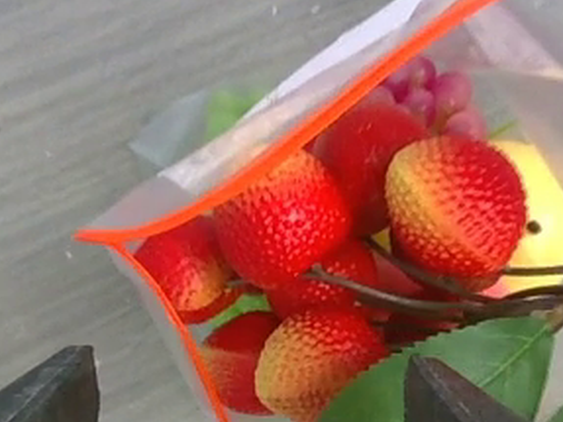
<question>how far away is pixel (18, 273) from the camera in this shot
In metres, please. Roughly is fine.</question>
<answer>From the lens, pixel (18, 273) is about 0.36m away.</answer>
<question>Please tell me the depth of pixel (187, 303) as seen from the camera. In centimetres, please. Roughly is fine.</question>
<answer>Pixel (187, 303) is at a depth of 23cm.</answer>
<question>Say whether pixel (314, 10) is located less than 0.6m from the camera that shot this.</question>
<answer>Yes.</answer>
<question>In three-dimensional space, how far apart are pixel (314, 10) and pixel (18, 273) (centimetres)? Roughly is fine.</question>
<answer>Measured in 3D, the distance from pixel (314, 10) to pixel (18, 273) is 20cm.</answer>
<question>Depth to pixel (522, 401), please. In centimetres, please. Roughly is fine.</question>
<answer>The z-distance from the camera to pixel (522, 401) is 18cm.</answer>
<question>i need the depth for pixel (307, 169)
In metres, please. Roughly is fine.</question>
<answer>Pixel (307, 169) appears at a camera distance of 0.21m.</answer>
